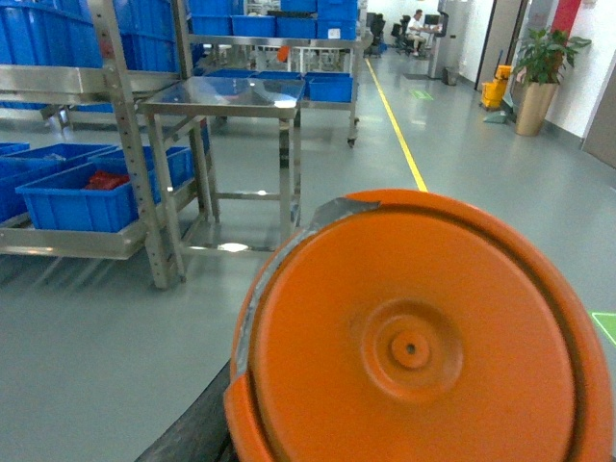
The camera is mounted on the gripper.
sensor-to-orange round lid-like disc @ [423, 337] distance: 0.079 m
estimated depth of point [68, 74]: 1.087 m
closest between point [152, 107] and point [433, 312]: point [433, 312]
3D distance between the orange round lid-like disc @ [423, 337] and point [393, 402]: 0.014 m
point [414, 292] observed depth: 0.081 m
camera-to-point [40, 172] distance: 1.610 m
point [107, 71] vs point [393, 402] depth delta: 1.117 m
